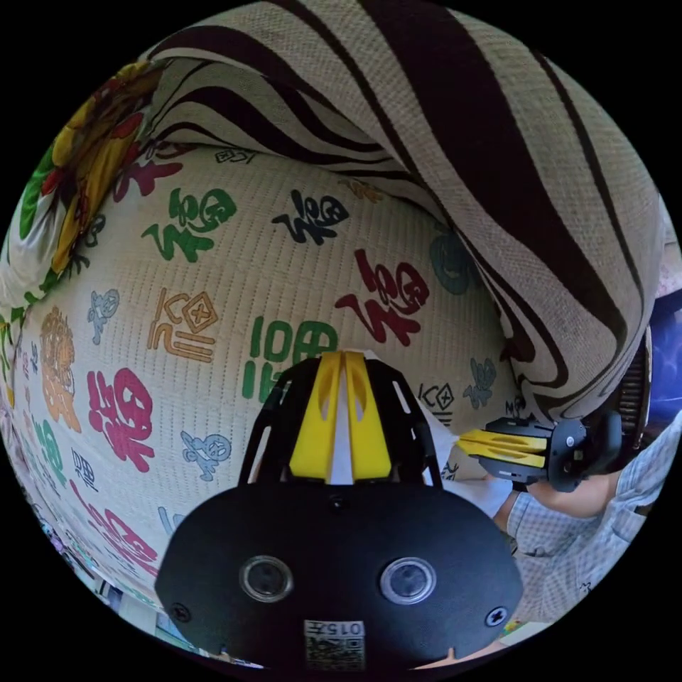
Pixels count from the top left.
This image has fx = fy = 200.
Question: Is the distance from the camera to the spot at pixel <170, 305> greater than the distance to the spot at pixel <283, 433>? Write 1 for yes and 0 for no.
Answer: 1

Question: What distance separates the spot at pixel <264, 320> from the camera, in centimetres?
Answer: 16.9

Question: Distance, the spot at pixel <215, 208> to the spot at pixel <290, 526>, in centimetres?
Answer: 25.3

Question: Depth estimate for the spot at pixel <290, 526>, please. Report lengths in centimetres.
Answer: 3.9

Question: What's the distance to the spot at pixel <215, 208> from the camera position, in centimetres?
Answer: 15.1

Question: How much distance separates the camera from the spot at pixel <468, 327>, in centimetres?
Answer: 24.3

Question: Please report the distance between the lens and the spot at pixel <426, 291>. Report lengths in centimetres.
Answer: 22.2

